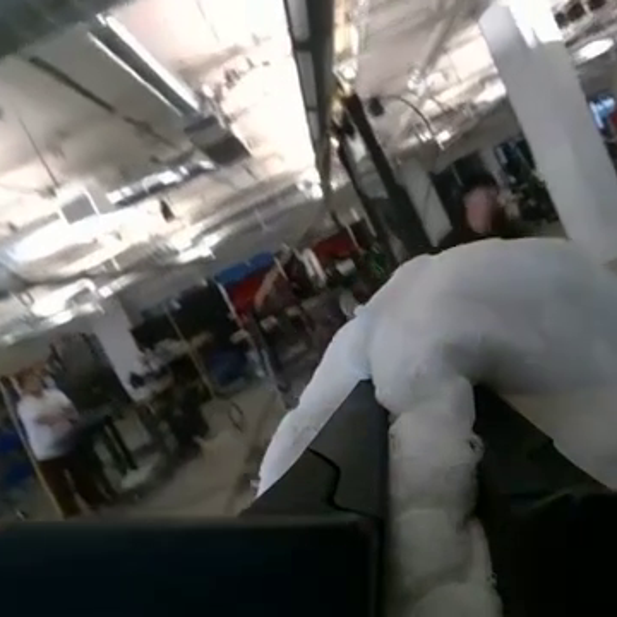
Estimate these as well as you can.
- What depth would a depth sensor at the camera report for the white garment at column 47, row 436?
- 4.88 metres
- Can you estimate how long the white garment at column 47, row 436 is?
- 0.58 metres
